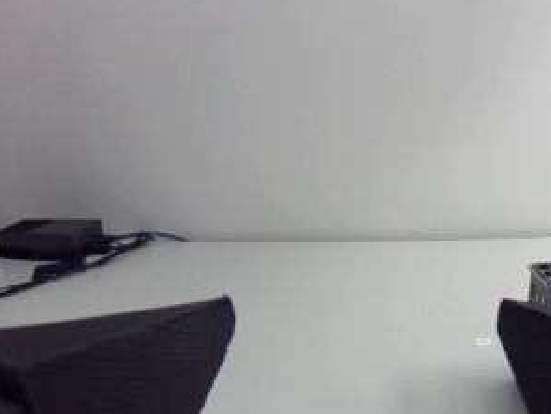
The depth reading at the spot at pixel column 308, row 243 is 792 millimeters.
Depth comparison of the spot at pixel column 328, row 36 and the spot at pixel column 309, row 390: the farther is the spot at pixel column 328, row 36.
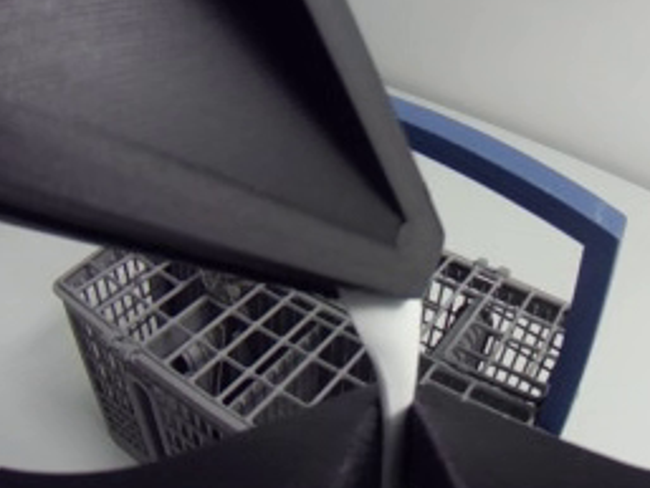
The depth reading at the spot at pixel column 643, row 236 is 545 millimeters.
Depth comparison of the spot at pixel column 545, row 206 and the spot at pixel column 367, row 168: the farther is the spot at pixel column 545, row 206.
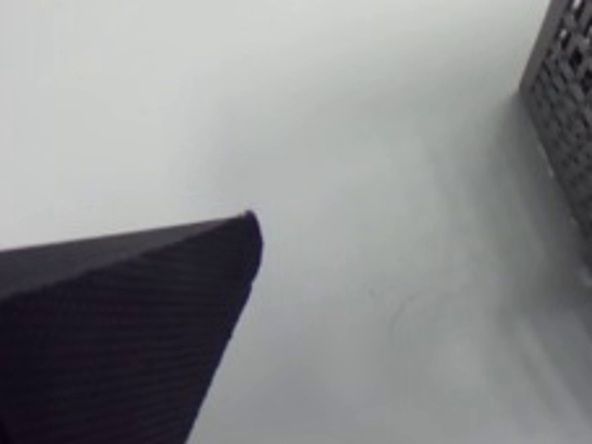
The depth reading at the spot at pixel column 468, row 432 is 173 millimeters.
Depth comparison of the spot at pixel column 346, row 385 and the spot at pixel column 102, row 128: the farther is the spot at pixel column 102, row 128.
